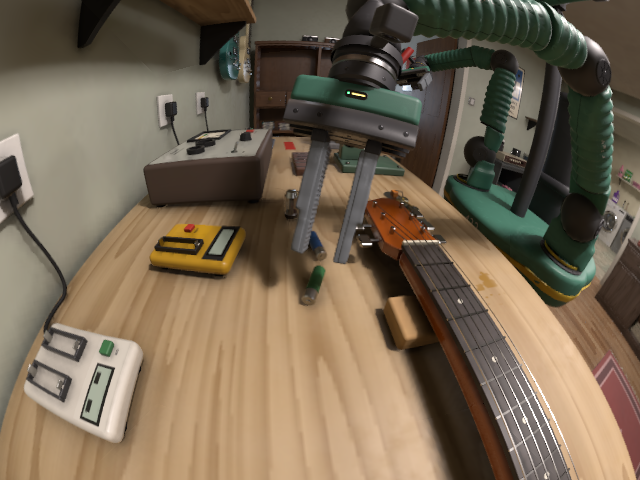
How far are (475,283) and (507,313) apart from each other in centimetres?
6.1

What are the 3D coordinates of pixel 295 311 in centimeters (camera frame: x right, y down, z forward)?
(-2.4, 6.9, 22.5)

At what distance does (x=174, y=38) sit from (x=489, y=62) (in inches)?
35.84

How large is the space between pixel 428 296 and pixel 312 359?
113 mm

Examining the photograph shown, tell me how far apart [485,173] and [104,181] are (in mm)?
922

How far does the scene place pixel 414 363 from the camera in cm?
18.1

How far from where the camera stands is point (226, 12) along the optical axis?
0.47 metres

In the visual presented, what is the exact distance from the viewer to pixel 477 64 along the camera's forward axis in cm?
49.4

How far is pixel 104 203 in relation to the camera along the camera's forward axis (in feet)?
1.00

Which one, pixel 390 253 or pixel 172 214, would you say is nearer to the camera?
pixel 390 253

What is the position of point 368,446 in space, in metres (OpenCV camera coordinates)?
(0.034, 0.143, 0.123)

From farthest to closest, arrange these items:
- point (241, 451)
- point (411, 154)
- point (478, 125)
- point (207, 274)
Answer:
point (411, 154)
point (478, 125)
point (207, 274)
point (241, 451)

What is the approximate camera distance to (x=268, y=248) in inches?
12.03

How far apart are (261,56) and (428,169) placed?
2.13 meters

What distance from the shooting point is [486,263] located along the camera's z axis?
0.30 metres

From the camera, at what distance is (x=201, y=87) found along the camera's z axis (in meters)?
0.71

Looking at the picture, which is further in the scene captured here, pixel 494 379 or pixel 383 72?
pixel 383 72

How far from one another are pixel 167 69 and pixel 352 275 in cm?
68.7

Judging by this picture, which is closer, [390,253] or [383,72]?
[383,72]

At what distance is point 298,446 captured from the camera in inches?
4.79

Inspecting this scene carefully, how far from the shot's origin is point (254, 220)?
0.36 metres

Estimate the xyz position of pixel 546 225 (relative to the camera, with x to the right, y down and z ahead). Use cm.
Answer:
(64.8, -4.1, 47.6)

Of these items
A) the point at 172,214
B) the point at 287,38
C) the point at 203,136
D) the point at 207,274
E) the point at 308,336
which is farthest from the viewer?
the point at 287,38
